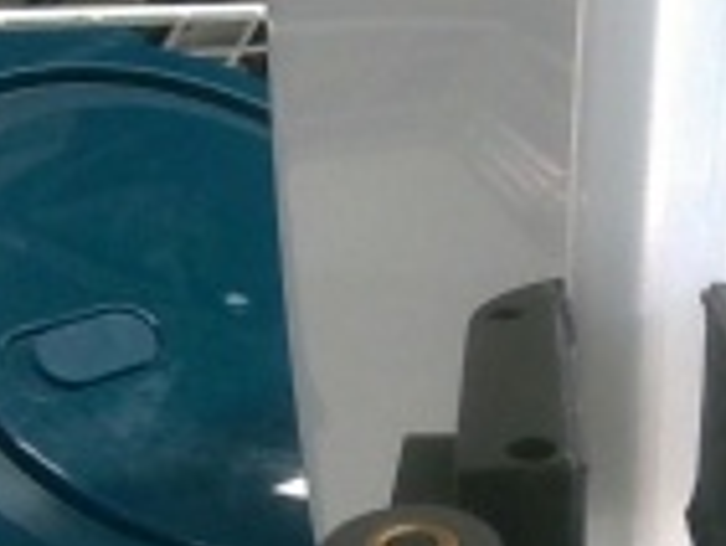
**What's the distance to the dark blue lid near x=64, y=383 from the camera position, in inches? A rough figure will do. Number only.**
8

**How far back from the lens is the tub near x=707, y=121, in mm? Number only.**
111

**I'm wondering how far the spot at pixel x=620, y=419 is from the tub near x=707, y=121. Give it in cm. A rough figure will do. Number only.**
3

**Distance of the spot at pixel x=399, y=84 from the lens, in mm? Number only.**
138

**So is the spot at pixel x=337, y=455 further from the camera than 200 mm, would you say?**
no

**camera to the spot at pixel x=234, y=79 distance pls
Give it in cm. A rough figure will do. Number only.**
27

